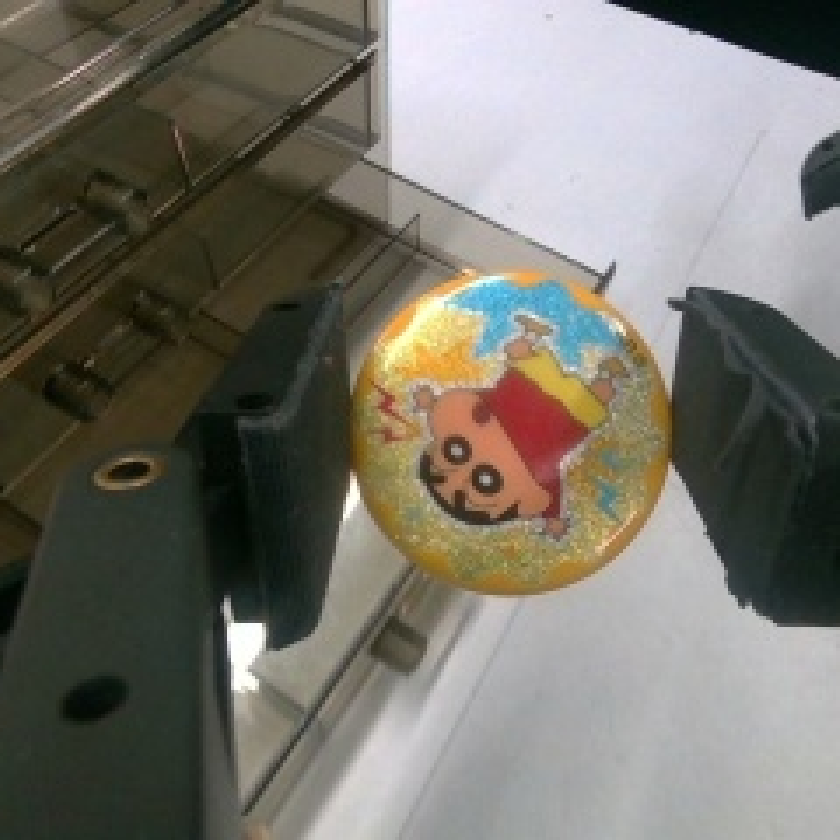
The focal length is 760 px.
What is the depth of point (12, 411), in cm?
15.4
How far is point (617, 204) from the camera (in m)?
0.294
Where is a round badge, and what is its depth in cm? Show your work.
Position in the image: (509, 393)
Edges: (511, 274), (511, 593)
Apparent size = 593 - 274 = 319 px
True size ≈ 4.0 cm
Depth = focal length * true size / apparent size = 760 * 4.0 / 319 = 9.5 cm
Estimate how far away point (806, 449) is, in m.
0.078
